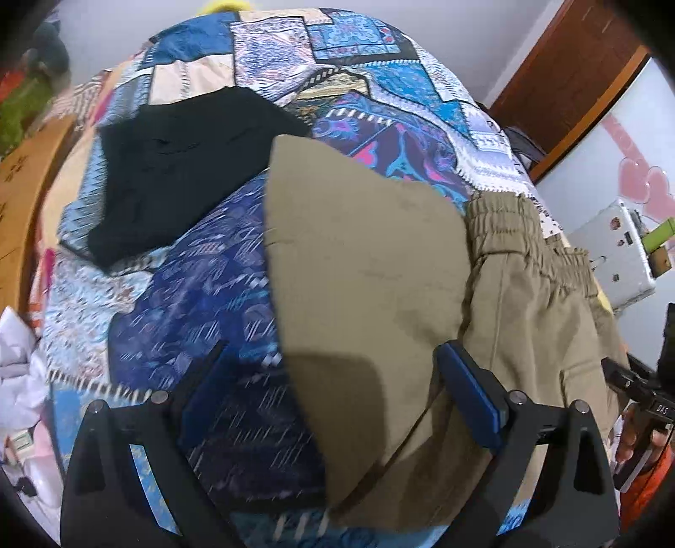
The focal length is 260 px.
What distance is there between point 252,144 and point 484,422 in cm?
31.4

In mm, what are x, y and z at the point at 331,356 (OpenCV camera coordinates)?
(-3, 32, 94)

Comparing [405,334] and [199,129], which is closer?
[405,334]

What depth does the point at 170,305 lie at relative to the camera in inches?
5.91

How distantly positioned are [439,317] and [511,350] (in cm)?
4.3

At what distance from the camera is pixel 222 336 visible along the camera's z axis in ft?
0.379

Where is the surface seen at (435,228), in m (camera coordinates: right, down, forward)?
(0.056, -0.025, 0.143)

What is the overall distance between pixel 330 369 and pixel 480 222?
130 millimetres

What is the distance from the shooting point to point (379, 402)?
0.092 meters

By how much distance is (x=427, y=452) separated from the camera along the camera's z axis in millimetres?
85

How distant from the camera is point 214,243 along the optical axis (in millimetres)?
163

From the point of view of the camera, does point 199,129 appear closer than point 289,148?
No

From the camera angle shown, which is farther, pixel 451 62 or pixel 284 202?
pixel 451 62

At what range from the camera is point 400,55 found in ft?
1.359

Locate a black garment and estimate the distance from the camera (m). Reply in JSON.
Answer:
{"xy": [169, 177], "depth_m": 0.227}

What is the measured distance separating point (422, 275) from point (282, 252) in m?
0.069

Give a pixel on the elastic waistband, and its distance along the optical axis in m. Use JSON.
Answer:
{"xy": [519, 228], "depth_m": 0.135}

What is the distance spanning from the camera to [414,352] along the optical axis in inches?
4.21

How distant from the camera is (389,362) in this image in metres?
0.100
